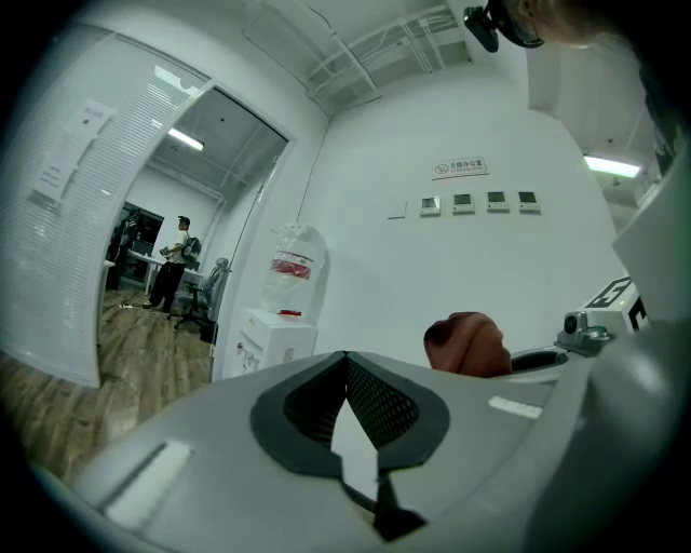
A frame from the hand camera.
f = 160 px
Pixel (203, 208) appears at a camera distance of 314.4 cm.
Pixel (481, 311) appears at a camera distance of 43.5 cm.
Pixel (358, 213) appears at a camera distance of 85.7 cm.
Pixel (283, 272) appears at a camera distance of 69.9 cm.
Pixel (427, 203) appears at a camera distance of 63.2 cm.
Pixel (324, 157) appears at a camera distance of 130.3 cm.
